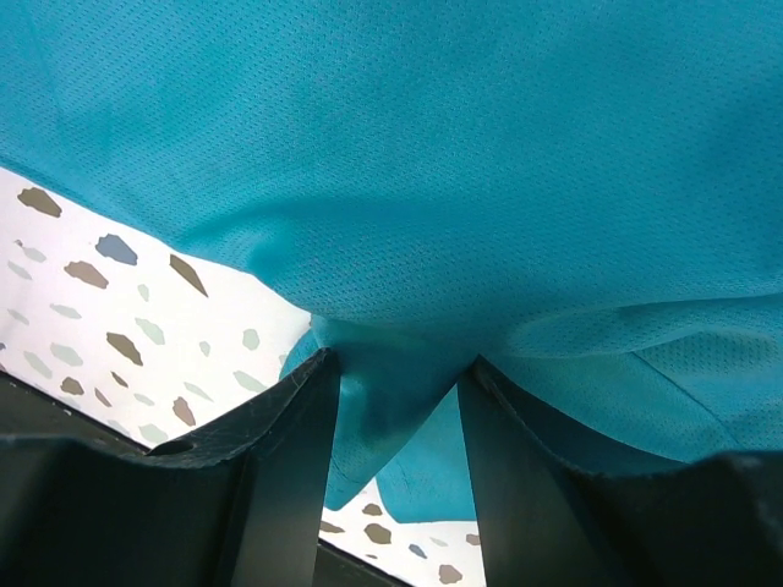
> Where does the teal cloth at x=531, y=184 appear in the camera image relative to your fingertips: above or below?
above
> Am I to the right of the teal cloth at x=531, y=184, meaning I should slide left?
no
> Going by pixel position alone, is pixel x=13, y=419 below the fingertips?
yes
